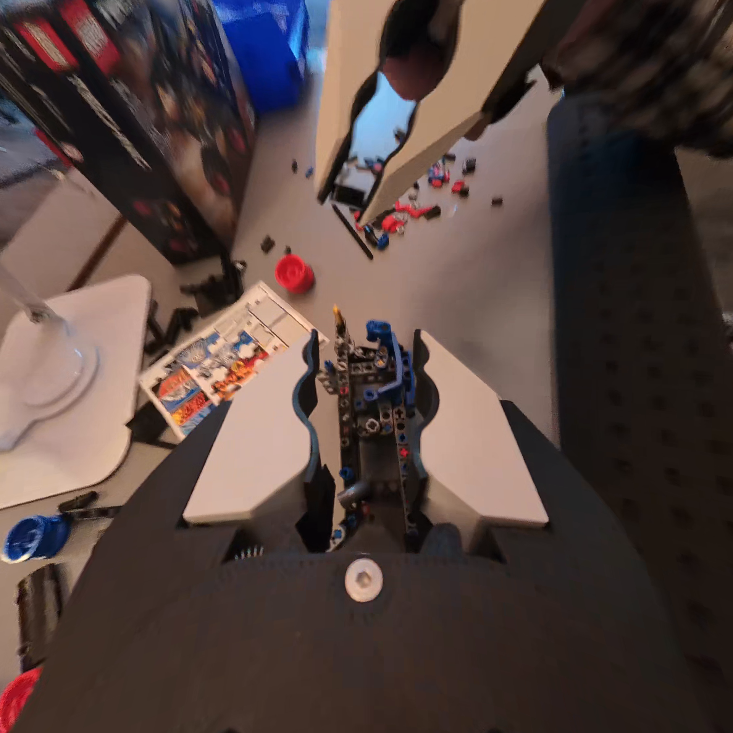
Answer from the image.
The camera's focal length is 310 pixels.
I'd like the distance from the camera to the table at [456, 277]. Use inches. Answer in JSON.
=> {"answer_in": 11.0}
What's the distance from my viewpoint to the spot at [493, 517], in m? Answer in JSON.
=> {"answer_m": 0.062}
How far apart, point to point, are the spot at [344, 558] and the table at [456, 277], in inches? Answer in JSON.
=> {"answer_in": 10.5}
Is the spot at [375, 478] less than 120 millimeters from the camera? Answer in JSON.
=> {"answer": false}
